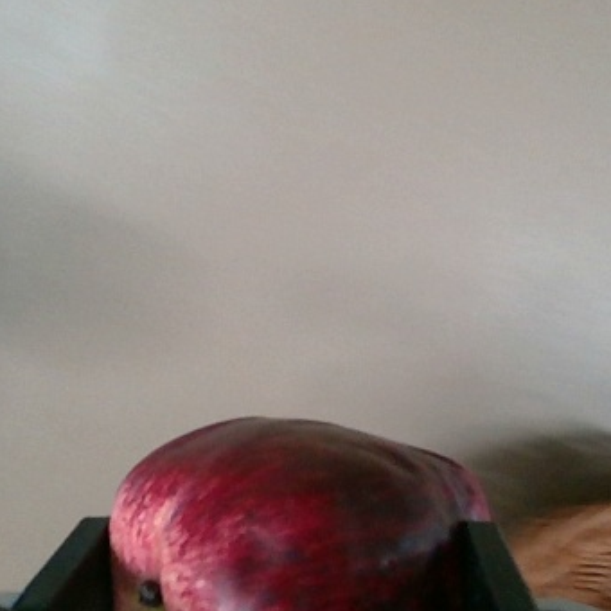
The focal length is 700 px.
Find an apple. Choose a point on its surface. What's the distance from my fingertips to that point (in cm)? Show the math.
Where the fingertips would meet: at (289, 569), depth ≈ 16.4 cm
Apple: at (284, 566), depth ≈ 11.5 cm
Ahead = object depth - fingertip depth = 11.5 - 16.4 = -4.9 cm
Right of the fingertips ≈ 0.2 cm
Down from the fingertips ≈ -1.9 cm
Distance = √(ahead² + right² + down²) = √((-4.9)² + 0.2² + (-1.9)²) = 5.3 cm
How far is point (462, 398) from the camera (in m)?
0.370
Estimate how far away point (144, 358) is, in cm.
35.7
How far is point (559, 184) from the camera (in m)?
0.353
